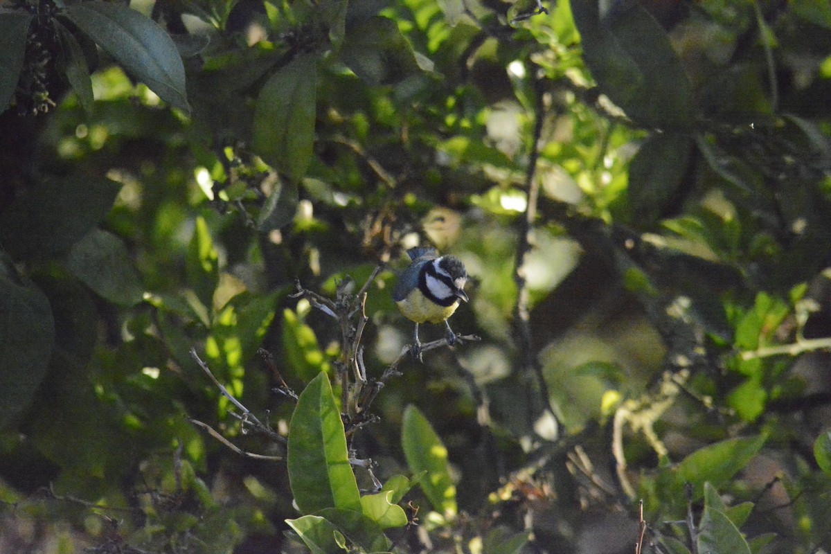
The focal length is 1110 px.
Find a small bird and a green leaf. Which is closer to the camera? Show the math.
Small bird: pixel (431, 291), depth ≈ 93.2 cm
Green leaf: pixel (320, 453), depth ≈ 82.7 cm
Compare the depths: 82.7 < 93.2
Closer to the camera: green leaf
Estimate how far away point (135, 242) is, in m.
1.080
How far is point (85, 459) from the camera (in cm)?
101.3
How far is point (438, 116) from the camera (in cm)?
112.4
